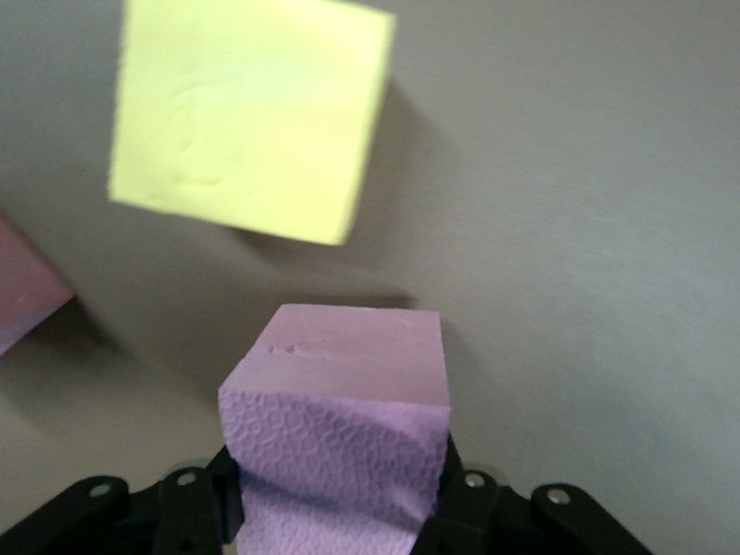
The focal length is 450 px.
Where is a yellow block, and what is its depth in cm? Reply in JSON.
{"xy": [250, 97], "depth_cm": 11.1}
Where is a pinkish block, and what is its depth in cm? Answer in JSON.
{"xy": [335, 404], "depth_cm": 11.3}
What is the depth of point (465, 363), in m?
0.19
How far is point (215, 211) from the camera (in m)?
0.12
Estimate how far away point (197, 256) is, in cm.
18.2
